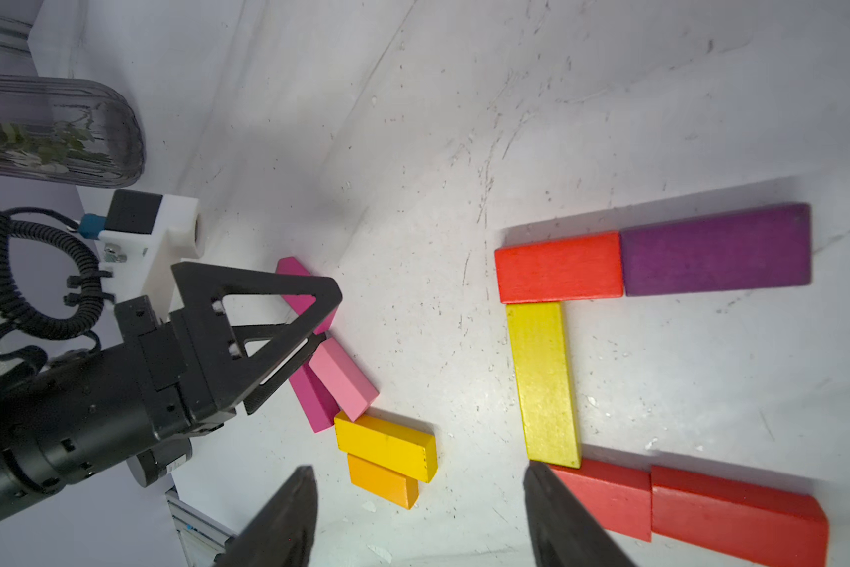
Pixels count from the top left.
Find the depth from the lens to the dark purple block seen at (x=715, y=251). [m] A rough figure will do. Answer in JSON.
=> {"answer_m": 0.14}
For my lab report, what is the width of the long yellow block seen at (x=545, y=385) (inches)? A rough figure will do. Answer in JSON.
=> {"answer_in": 1}
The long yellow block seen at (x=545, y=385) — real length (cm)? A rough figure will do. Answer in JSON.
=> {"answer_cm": 9}
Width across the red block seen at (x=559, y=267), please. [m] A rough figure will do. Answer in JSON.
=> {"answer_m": 0.03}
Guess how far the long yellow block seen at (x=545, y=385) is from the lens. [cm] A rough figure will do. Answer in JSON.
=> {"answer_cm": 18}
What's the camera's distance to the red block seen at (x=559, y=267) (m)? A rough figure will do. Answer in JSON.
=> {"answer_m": 0.17}
